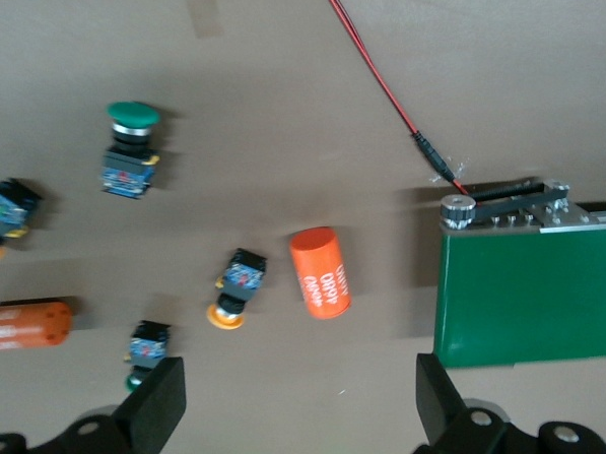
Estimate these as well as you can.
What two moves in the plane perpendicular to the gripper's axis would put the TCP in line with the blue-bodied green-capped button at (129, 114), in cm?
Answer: The gripper should go 15.3 centimeters to the left and 13.0 centimeters up.
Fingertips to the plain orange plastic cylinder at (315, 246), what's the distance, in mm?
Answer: roughly 204 millimeters
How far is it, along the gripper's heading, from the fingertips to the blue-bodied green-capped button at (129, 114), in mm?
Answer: Roughly 169 millimeters ahead of the tips.
